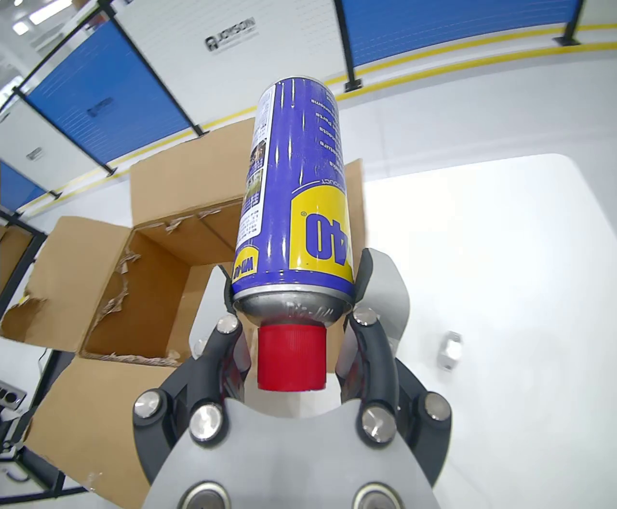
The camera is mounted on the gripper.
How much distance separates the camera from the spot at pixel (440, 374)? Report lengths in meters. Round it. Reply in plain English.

From the viewpoint of this photo, the spot at pixel (440, 374) is 0.30 m away.

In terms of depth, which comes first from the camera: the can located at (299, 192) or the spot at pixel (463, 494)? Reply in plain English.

In this photo, of the can located at (299, 192) and the spot at pixel (463, 494), the one closer to the camera is the can located at (299, 192).

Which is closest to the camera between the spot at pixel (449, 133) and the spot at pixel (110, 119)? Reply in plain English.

When the spot at pixel (449, 133) and the spot at pixel (110, 119) are compared by distance to the camera, the closer is the spot at pixel (449, 133).

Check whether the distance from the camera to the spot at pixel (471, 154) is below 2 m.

yep

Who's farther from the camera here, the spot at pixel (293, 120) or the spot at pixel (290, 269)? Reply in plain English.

Comparing how far the spot at pixel (293, 120) and the spot at pixel (290, 269) are from the camera, the farther is the spot at pixel (293, 120).

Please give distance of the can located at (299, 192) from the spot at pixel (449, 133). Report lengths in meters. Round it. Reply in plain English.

Straight-line distance, the can located at (299, 192) to the spot at pixel (449, 133): 1.47 m.

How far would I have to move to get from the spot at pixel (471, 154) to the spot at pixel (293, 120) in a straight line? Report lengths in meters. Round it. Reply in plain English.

The estimated distance from the spot at pixel (293, 120) to the spot at pixel (471, 154) is 1.30 m.

